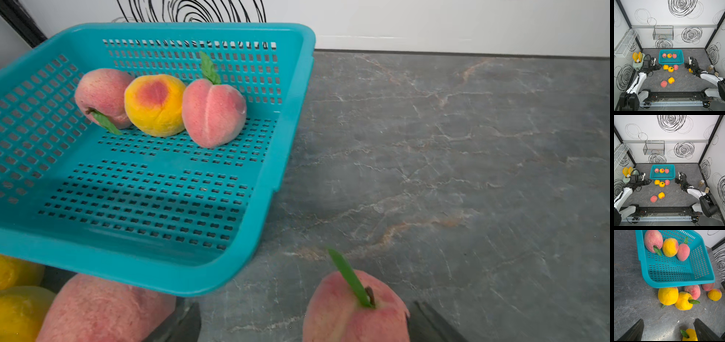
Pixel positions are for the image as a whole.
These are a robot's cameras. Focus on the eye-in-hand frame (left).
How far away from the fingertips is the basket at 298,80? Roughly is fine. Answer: 16 centimetres
